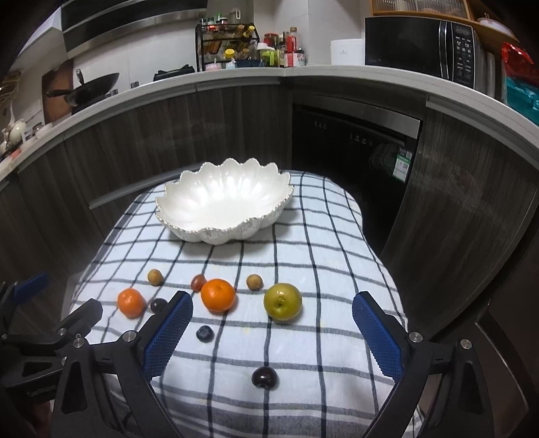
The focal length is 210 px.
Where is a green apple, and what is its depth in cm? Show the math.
Location: (282, 306)
Opposite edges: (263, 303), (302, 301)
Size in pixels = √((302 − 263)² + (303 − 301)²) = 39 px
Real size ≈ 4.7 cm
Depth = focal length × real size / size in pixels = 210 × 4.7 / 39 = 25.3 cm
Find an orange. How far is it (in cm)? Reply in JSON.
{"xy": [218, 295], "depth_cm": 25.0}
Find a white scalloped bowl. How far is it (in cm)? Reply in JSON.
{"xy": [283, 202], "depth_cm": 35.2}
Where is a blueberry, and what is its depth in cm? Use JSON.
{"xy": [204, 334], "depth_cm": 22.7}
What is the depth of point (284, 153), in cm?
97.8
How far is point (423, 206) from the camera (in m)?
0.424
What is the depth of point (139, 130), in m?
0.608
